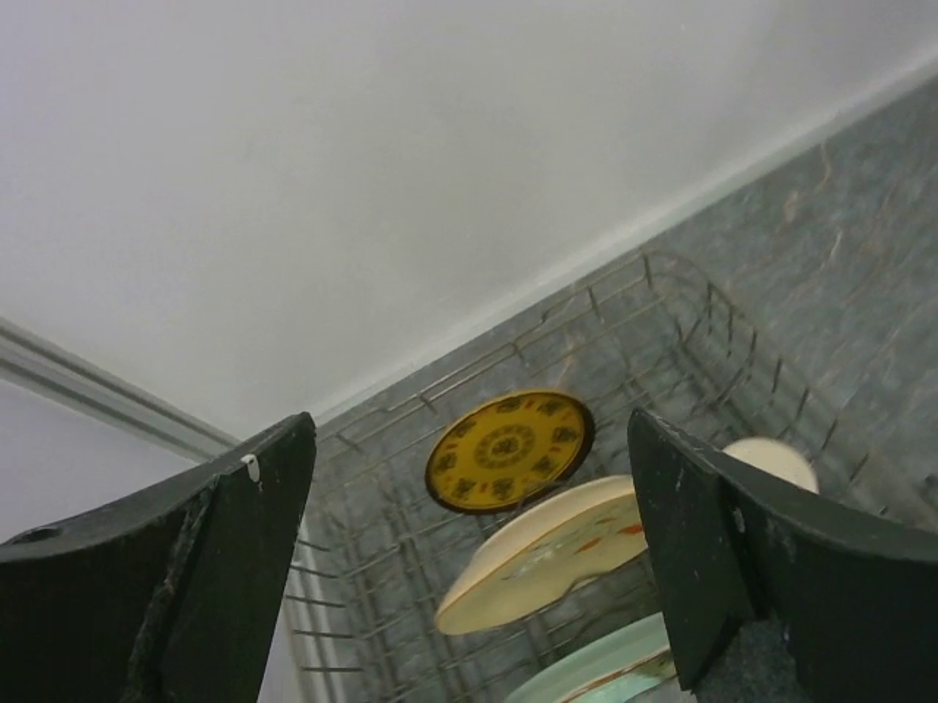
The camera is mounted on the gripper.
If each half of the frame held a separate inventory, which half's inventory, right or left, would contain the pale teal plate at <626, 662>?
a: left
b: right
b
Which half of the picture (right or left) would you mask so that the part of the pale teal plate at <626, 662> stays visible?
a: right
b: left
b
